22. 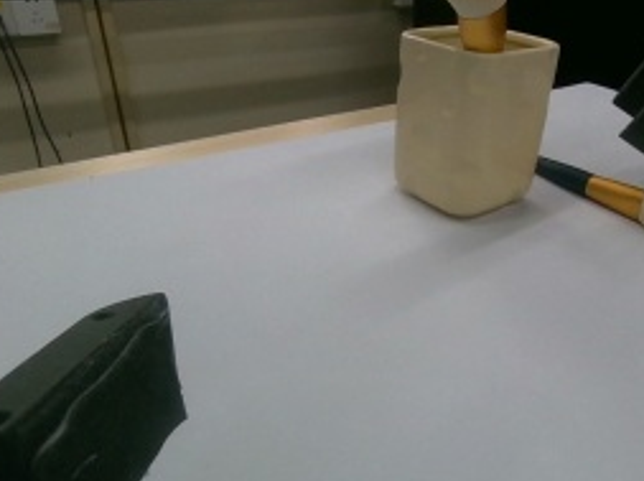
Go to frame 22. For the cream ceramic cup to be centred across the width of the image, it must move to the left.
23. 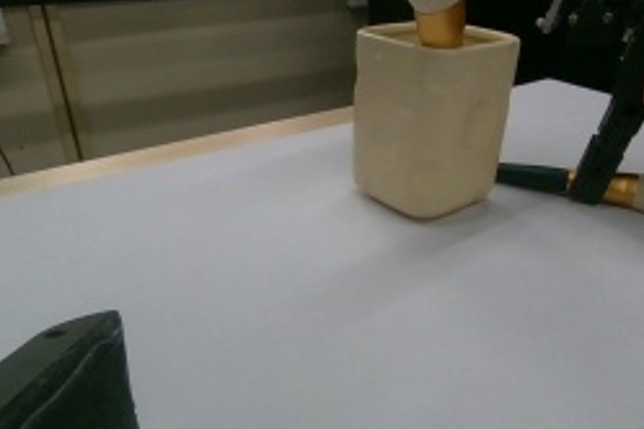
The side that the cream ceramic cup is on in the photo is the right.
